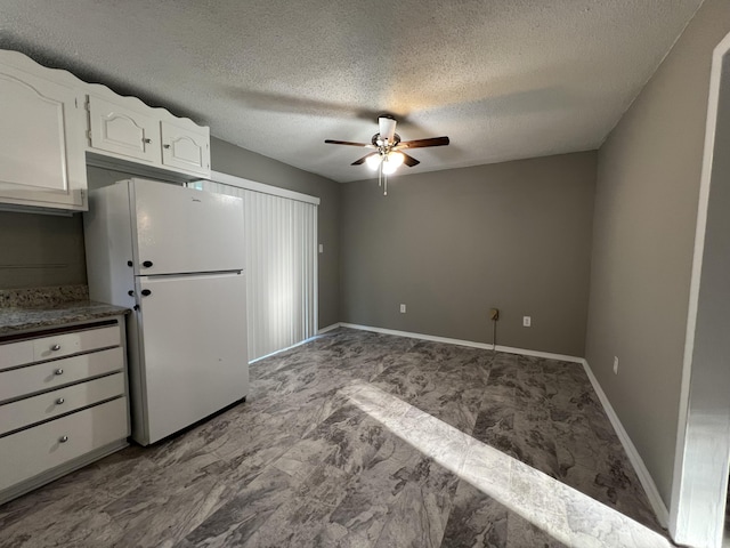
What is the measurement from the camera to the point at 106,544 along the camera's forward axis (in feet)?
4.39

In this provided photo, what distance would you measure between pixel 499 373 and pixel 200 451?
2.77m

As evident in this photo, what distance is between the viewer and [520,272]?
374 cm

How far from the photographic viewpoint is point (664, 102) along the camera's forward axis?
171cm

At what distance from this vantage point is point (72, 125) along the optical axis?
1.84 metres

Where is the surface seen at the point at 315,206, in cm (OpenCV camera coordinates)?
(-72, -99, 441)

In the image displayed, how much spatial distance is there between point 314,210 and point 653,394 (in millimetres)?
3922

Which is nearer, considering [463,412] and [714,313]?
[714,313]

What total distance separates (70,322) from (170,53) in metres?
1.63

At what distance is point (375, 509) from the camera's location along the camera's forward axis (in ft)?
5.01

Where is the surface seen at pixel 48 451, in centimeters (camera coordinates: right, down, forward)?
(-171, 96, 163)

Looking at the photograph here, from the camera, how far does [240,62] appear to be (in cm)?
181

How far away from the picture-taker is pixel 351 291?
195 inches

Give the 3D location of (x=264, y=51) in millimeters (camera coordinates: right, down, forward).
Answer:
(-575, -1263, 1719)

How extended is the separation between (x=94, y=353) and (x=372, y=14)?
2407mm

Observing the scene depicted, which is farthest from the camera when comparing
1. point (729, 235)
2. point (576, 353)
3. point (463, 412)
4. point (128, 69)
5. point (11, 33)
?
point (576, 353)

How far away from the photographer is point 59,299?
2.09 metres

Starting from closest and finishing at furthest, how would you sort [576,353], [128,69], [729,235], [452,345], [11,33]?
[729,235] < [11,33] < [128,69] < [576,353] < [452,345]

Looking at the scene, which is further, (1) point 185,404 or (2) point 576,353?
(2) point 576,353

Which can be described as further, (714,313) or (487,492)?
(487,492)

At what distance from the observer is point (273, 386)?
2904mm

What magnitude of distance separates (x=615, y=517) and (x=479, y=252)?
289 centimetres

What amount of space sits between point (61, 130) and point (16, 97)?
0.68 feet
